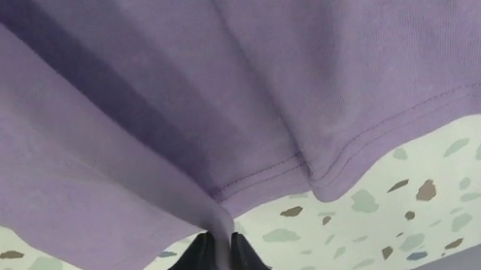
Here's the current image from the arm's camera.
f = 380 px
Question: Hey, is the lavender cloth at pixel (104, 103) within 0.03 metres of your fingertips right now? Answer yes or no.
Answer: No

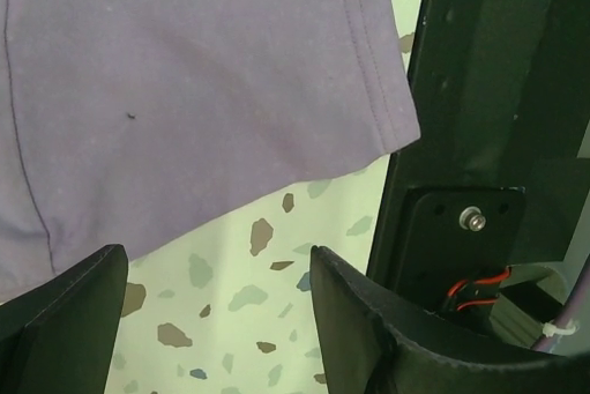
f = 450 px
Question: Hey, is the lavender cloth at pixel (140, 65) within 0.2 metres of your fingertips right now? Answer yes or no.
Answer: Yes

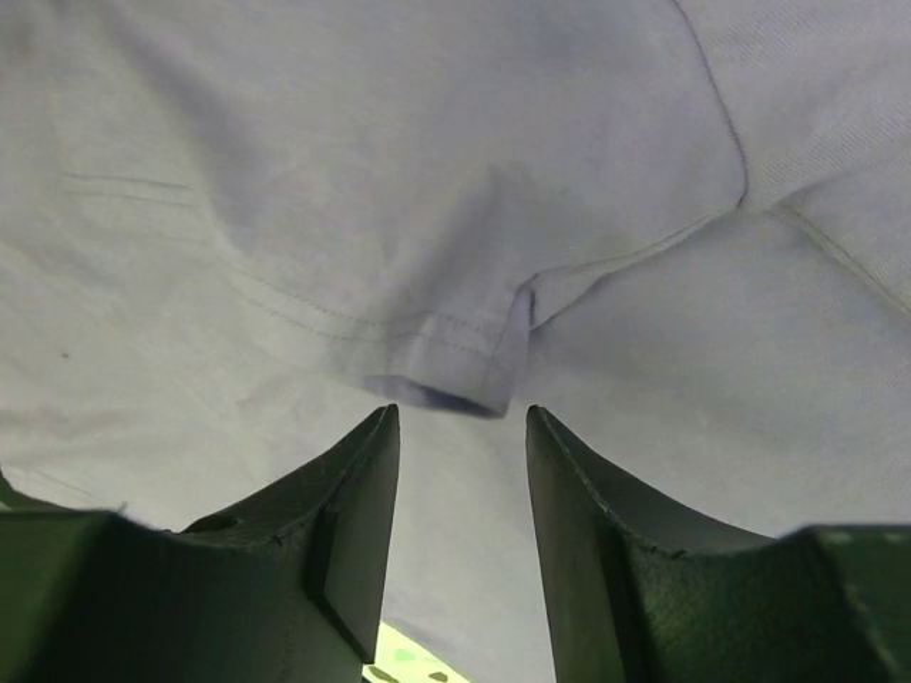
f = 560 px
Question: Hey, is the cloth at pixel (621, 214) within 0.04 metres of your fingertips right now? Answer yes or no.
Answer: No

